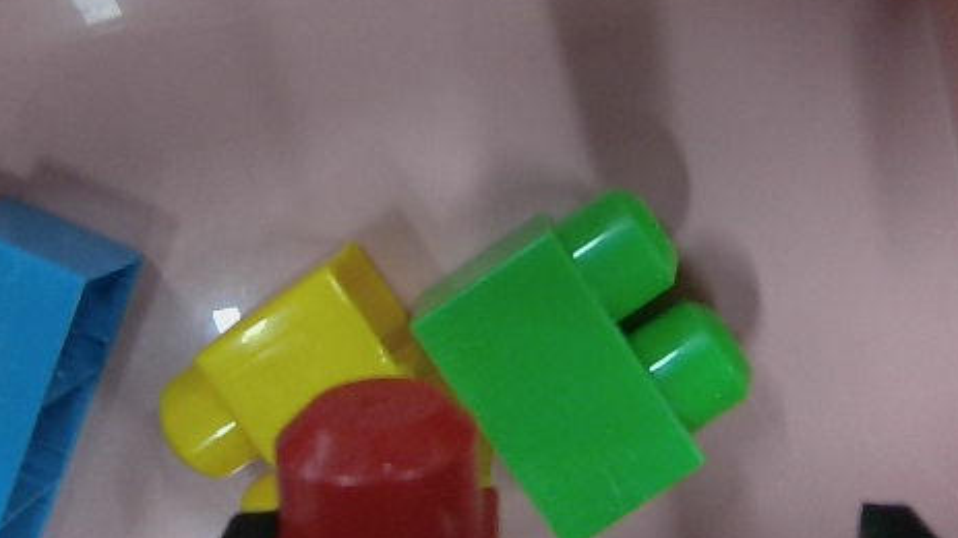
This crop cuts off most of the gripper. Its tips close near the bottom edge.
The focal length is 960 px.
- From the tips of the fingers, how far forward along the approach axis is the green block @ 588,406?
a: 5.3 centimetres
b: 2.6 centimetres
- a
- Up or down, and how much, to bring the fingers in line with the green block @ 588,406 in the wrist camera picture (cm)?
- 0.3 centimetres up
